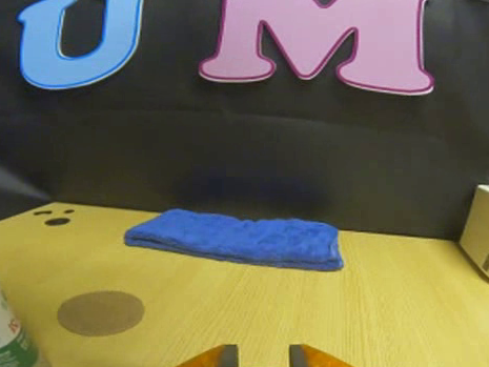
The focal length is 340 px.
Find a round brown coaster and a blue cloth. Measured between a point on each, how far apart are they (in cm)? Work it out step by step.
Round brown coaster: at (98, 314), depth ≈ 35.1 cm
Blue cloth: at (289, 243), depth ≈ 56.5 cm
Offset across the image ≈ 25.5 cm
Depth offset = 56.5 - 35.1 = 21.4 cm
Straight-line distance = √(offset across the image² + depth offset²) = √(25.5² + 21.4²) = 33.3 cm
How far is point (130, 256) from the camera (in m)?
0.521
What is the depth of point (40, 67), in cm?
54.3
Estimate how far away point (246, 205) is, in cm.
69.6
